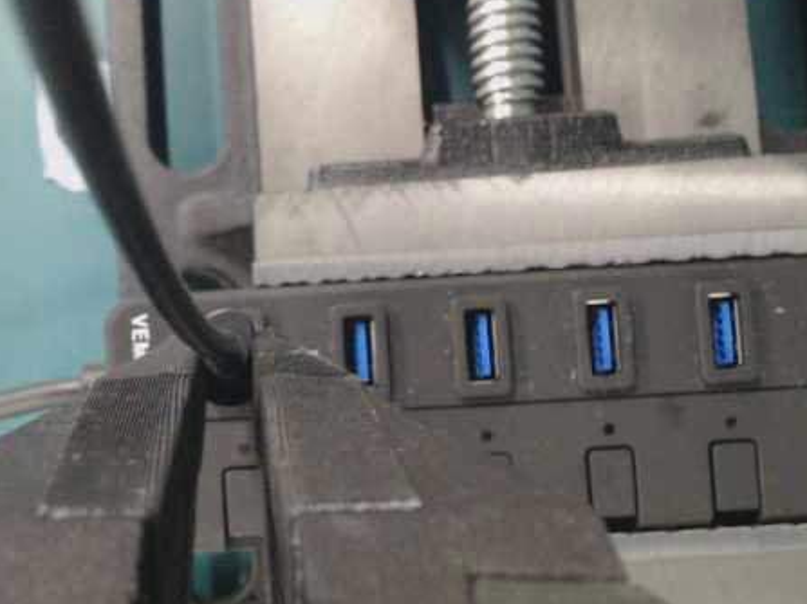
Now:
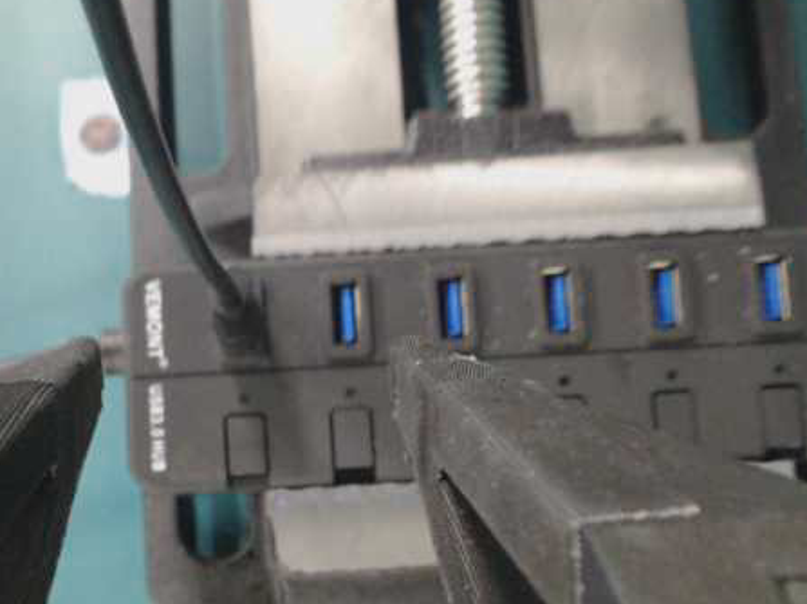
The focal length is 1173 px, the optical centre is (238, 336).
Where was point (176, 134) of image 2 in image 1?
[167, 124]
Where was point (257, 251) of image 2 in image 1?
[258, 277]
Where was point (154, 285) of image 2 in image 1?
[141, 319]
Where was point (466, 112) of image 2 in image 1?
[497, 113]
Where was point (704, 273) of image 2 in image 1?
[770, 304]
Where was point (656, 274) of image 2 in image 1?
[715, 306]
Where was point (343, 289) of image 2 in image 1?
[357, 323]
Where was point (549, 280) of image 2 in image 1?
[594, 312]
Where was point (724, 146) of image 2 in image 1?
[794, 158]
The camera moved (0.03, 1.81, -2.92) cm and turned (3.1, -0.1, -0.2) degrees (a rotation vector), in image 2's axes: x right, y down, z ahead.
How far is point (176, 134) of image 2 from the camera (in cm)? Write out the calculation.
Same point in image 1: (167, 124)
Lens distortion: small
Corrected for the turn = (167, 124) rotated by (-3.1, 0.1, 0.2) degrees = (170, 189)
Disparity in y = 189 - 134 = 55 px
Pixels from centre = 189 - 336 = -147 px
Depth = (focal length · move down - pixels from centre · move ahead) / disparity = (1173 · 1.81 - (-147) · (-2.92)) / 55 = (2123.13 - 429.24) / 55 = 1693.89 / 55 = 30.8 cm
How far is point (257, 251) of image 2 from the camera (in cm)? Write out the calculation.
Same point in image 1: (258, 277)
Lens distortion: small
Corrected for the turn = (258, 277) rotated by (-3.1, 0.1, 0.2) degrees = (260, 341)
Disparity in y = 341 - 251 = 90 px
Pixels from centre = 341 - 336 = 5 px
Depth = (focal length · move down - pixels from centre · move ahead) / disparity = (1173 · 1.81 - 5 · (-2.92)) / 90 = (2123.13 - (-14.6)) / 90 = 2137.73 / 90 = 23.8 cm
